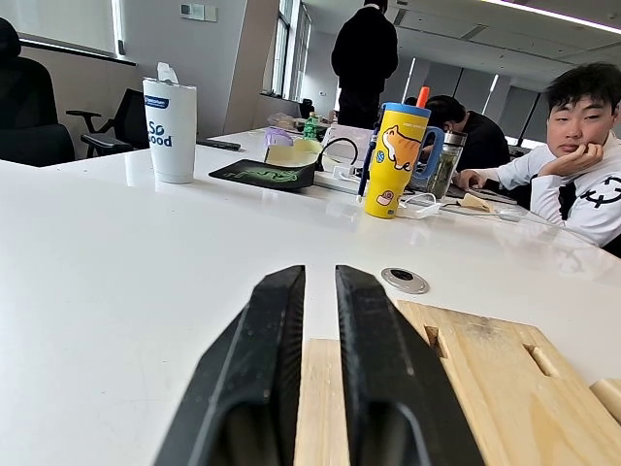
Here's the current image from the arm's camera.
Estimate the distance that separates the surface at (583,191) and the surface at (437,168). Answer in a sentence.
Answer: That's roughly 0.468 m.
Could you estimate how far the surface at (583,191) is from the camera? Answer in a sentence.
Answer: The surface at (583,191) sits about 0.879 m away.
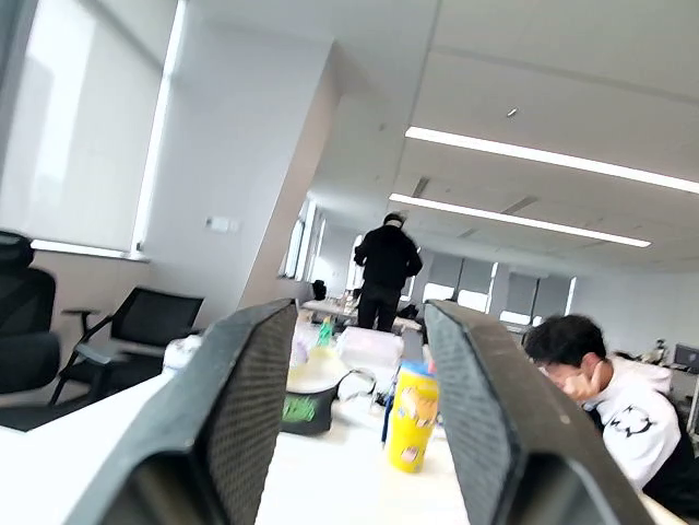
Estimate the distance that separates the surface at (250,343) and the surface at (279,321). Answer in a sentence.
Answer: That's roughly 0.016 m.
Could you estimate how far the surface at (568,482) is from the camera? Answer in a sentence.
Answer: The surface at (568,482) sits about 0.048 m away.
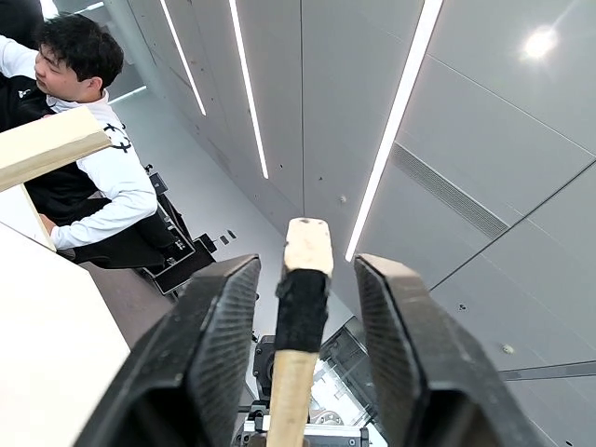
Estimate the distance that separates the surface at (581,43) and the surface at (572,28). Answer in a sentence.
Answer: That's roughly 0.082 m.
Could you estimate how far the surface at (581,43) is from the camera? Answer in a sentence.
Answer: The surface at (581,43) sits about 1.270 m away.
